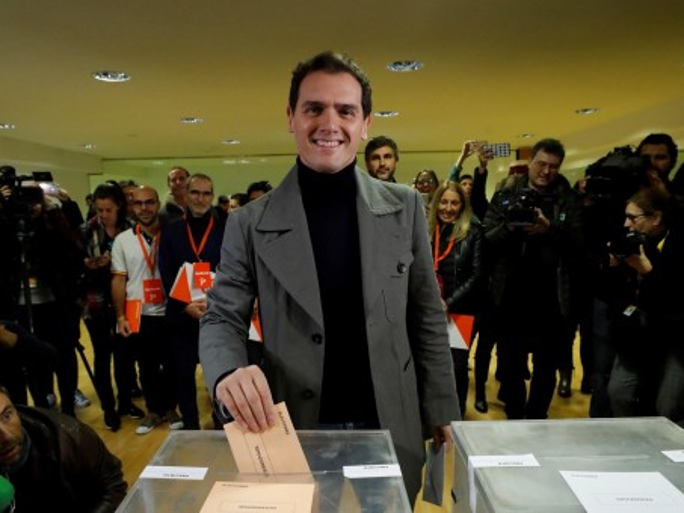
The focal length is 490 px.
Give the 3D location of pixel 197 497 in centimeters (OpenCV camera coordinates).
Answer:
(-20, 33, 67)

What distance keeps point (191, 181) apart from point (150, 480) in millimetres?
2355

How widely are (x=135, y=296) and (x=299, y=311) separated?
2274 millimetres

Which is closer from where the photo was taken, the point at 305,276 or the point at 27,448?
the point at 305,276

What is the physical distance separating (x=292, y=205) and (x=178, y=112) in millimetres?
5265

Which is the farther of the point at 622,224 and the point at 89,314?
the point at 89,314

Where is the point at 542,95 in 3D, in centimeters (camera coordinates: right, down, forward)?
(208, -166, 511)

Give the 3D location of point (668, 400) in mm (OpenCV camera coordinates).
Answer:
(1446, 640, 2194)

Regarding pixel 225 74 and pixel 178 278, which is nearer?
pixel 178 278

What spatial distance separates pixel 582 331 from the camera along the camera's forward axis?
3281mm

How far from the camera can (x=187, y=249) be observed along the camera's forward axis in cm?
271

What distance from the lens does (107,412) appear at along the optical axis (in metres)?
3.09

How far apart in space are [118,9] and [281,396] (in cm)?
256

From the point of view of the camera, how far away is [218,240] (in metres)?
2.72

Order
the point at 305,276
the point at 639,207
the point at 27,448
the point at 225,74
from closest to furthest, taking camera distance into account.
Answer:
1. the point at 305,276
2. the point at 27,448
3. the point at 639,207
4. the point at 225,74

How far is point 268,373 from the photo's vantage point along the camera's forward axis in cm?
102

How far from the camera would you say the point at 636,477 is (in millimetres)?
682

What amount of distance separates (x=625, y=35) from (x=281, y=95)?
9.71 ft

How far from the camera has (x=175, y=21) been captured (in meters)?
2.85

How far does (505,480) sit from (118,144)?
927cm

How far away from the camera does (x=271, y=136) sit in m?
7.83

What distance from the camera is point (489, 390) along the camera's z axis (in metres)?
3.59

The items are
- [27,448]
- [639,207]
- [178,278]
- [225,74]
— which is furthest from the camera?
[225,74]
